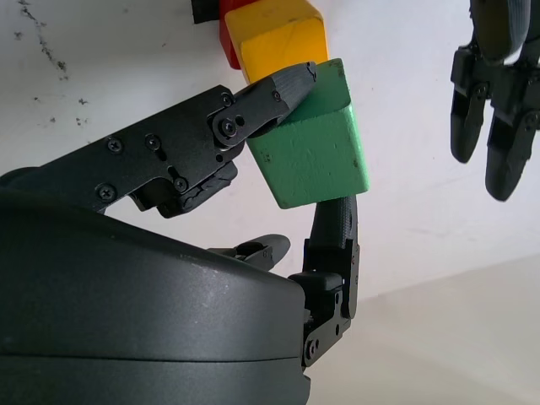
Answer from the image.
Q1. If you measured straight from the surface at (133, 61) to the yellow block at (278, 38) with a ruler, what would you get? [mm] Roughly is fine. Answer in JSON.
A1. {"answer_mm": 138}

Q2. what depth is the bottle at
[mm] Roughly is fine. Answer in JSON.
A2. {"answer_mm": null}

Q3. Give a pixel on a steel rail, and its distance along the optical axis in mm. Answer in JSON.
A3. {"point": null, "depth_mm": null}

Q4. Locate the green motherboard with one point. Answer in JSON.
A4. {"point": null}

